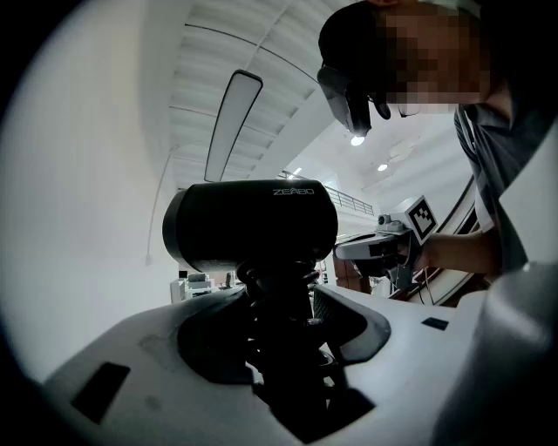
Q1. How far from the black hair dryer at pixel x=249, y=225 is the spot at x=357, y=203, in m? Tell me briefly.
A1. Looks like 7.00 m.

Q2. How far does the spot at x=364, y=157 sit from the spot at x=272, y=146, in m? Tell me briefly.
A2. They're about 5.78 m apart.

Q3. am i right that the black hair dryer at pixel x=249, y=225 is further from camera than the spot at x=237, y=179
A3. no

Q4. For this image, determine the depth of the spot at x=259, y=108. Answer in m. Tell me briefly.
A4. Looks like 0.99 m.

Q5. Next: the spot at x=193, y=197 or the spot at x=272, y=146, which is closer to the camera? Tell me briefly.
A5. Pretty sure it's the spot at x=193, y=197.

